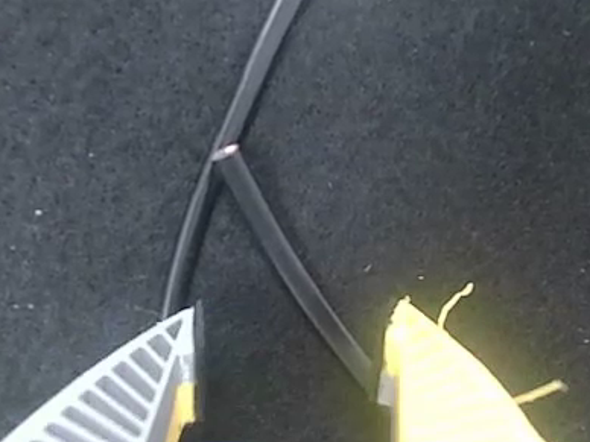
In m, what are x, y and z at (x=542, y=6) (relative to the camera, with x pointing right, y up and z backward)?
(0.050, 0.043, -0.143)

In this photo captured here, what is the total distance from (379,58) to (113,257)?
6.4cm

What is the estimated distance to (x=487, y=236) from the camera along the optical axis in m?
0.142

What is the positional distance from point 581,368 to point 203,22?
105 mm

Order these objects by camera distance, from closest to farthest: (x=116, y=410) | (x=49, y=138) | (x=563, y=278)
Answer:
(x=116, y=410), (x=49, y=138), (x=563, y=278)

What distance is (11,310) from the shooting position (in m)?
0.124

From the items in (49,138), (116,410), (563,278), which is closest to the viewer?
(116,410)

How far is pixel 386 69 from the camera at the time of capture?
0.448 feet

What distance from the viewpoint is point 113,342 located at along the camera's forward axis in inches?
5.03

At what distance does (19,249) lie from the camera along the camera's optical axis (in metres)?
0.124

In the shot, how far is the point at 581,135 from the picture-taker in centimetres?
14.6

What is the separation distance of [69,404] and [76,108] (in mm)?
54

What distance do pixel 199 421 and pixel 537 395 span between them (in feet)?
0.232

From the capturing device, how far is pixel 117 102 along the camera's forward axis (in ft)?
0.414

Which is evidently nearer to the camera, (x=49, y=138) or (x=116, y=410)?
(x=116, y=410)

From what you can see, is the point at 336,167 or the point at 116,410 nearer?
the point at 116,410

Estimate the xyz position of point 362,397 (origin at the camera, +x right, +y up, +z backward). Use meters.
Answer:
(0.013, -0.035, -0.138)

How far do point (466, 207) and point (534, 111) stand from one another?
0.079ft

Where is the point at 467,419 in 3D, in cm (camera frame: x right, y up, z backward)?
(2.4, -2.8, -9.7)

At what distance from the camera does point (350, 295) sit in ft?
0.449

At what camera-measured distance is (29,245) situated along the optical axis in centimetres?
12.4

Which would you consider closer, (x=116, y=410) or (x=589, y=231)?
(x=116, y=410)
